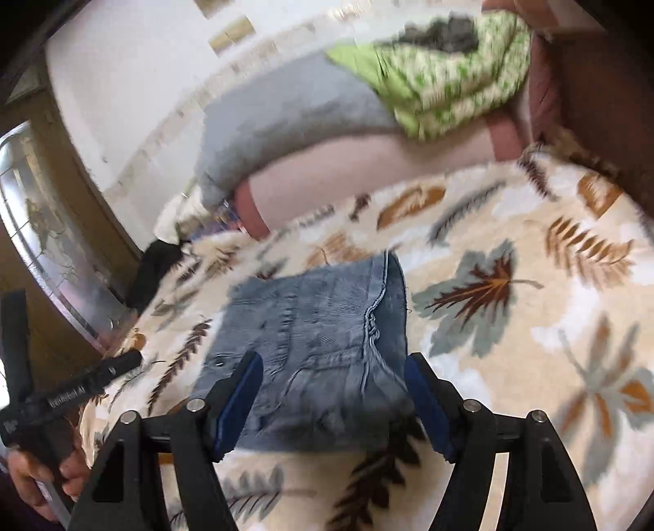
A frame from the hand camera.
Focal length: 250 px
- between the point at (283, 112) and the point at (277, 363) which is further from camera
- The point at (283, 112)
- the point at (448, 136) or the point at (195, 246) nearer to camera
- The point at (448, 136)
- Which sits further from the lens, the point at (255, 259) or the point at (437, 110)?
- The point at (255, 259)
- The point at (348, 266) — depth? [cm]
- About 27.6 cm
- Next, the distance between the point at (255, 259) and the point at (448, 136). [cm]
- About 53.3 cm
